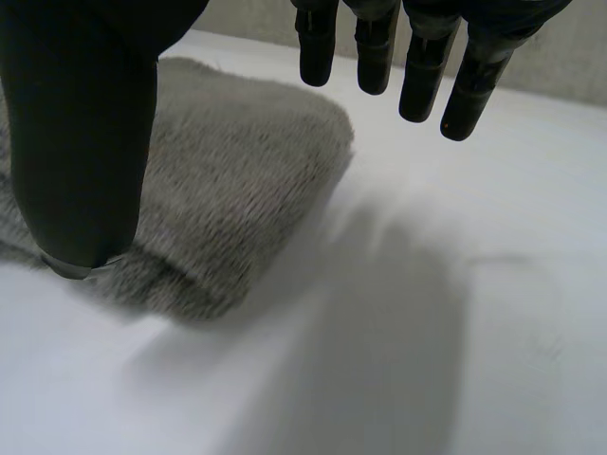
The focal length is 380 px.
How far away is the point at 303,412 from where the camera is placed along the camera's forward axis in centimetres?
12.3

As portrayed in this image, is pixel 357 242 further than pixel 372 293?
Yes

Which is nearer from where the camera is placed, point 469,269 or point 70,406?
point 70,406

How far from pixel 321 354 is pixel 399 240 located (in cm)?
9.3

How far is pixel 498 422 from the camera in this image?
127 mm

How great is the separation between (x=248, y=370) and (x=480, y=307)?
0.109m

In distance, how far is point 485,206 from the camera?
0.827 ft

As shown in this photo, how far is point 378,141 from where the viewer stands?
32.9 centimetres

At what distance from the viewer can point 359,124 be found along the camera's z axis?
36.2 centimetres

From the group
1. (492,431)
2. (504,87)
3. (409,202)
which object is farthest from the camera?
(504,87)

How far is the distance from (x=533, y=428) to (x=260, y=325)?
0.104 m

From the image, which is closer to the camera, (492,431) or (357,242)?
(492,431)

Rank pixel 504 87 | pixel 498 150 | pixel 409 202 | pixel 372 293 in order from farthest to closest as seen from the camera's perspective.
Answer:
1. pixel 504 87
2. pixel 498 150
3. pixel 409 202
4. pixel 372 293

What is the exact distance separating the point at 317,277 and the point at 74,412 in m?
0.108

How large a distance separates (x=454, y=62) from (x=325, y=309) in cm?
59.8

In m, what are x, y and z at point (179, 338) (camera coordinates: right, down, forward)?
(-0.048, 0.046, 0.148)

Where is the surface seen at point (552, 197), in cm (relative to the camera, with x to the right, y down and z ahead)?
(18.5, -2.0, 27.2)

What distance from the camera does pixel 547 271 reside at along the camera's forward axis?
19.8 centimetres

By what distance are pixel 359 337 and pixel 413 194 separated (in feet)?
0.441

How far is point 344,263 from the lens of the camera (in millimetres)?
189

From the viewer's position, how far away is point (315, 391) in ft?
0.425

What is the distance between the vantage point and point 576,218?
249 millimetres

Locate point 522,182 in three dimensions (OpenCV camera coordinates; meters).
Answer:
(0.173, -0.033, 0.290)
